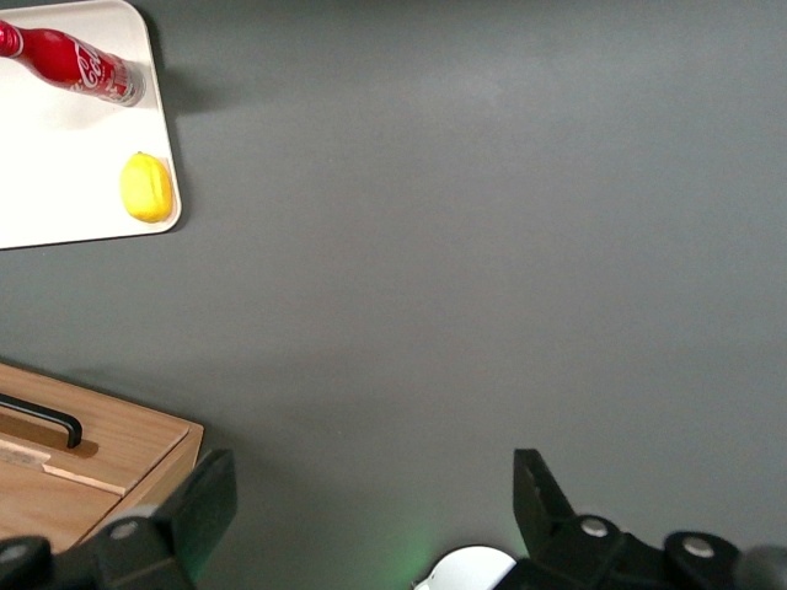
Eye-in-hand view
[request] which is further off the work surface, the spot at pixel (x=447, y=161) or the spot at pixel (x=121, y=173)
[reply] the spot at pixel (x=121, y=173)
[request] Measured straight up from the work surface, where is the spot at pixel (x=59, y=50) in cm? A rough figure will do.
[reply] 12 cm
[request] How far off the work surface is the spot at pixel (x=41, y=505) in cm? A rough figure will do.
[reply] 20 cm
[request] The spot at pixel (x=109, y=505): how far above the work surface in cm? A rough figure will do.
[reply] 18 cm
